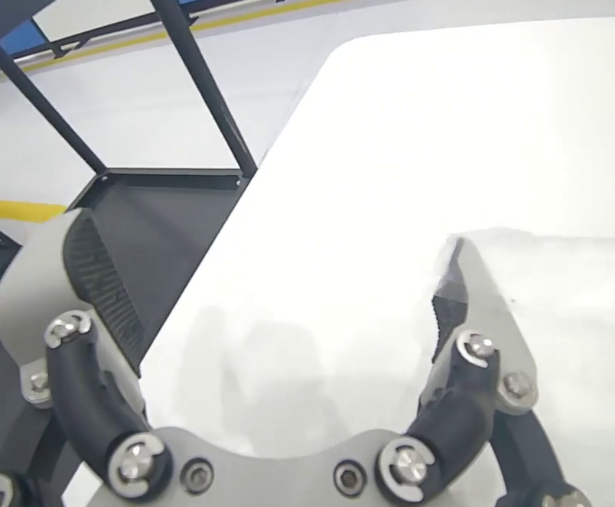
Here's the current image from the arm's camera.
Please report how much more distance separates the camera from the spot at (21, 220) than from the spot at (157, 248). 0.767 metres
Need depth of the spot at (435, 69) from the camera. 0.267 metres
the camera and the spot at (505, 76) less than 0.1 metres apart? no
